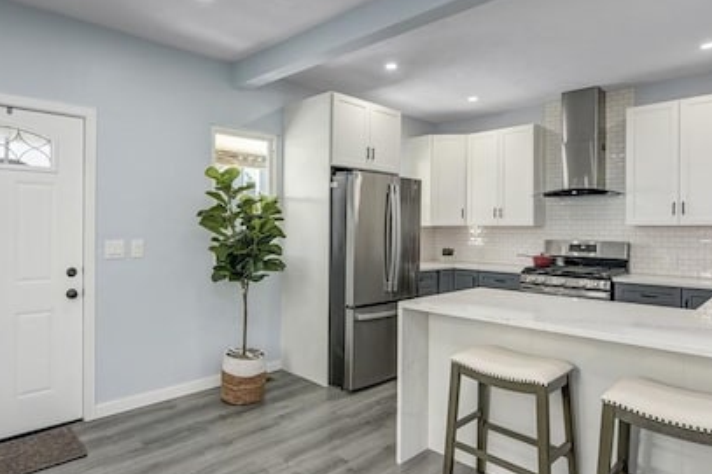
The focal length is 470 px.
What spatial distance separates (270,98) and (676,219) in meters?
3.71

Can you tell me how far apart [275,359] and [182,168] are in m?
1.94

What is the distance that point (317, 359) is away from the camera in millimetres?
4060

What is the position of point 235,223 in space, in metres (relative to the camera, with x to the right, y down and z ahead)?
(-0.98, -0.11, 3.66)

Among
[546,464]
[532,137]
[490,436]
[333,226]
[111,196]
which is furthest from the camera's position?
[532,137]

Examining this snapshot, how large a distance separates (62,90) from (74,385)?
2023 mm

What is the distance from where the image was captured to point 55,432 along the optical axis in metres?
2.92

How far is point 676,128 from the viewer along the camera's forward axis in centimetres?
426

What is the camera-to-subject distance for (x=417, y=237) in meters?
4.49

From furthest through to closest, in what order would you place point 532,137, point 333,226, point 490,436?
point 532,137 → point 333,226 → point 490,436

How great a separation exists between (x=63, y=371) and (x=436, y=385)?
2.48m

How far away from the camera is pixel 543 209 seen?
5.26 m

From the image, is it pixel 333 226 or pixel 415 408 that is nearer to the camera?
pixel 415 408

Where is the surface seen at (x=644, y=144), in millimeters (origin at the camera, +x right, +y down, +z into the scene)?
(2564, -839, 4427)

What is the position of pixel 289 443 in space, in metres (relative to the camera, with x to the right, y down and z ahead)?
(-0.43, 1.30, 2.94)

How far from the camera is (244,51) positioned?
363 cm

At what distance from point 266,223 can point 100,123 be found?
4.53ft

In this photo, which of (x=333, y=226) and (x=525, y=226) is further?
(x=525, y=226)

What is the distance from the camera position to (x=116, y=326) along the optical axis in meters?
3.26

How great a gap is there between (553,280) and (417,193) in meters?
1.55

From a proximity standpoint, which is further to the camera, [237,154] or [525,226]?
[525,226]

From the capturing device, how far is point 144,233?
11.1ft

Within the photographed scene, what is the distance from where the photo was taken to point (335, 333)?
3979 mm
